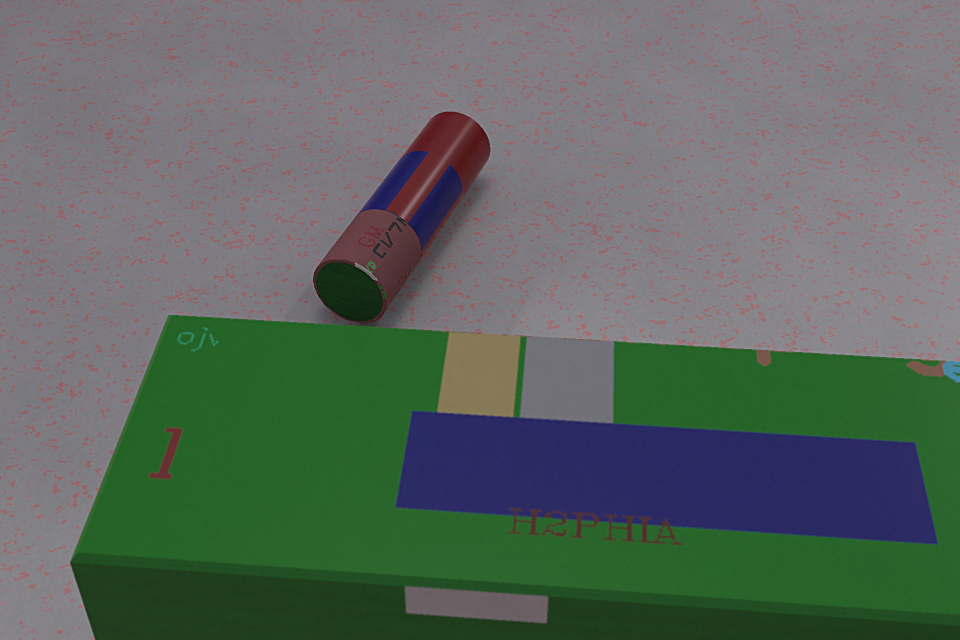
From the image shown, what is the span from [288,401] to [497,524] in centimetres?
3.2

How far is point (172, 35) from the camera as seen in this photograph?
1.303 feet

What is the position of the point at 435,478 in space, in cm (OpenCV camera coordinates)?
(-0.5, 1.8, 15.0)

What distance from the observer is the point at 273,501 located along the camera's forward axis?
5.82 inches

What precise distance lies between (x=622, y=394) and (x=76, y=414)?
15.6 centimetres

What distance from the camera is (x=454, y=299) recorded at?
30.6 centimetres

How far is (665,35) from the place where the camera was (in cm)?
39.8

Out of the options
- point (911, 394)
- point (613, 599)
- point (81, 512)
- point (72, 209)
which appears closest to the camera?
point (613, 599)

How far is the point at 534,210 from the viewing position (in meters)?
0.332

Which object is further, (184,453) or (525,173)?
(525,173)

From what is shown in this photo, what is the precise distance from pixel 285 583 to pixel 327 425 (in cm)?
2.2

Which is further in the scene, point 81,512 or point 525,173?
point 525,173

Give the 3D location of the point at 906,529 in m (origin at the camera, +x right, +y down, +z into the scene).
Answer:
(0.047, 0.023, 0.145)

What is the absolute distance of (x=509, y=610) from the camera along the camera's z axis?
141 millimetres

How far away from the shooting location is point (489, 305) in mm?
304

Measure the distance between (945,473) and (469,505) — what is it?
0.055 metres

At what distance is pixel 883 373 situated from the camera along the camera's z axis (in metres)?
0.164
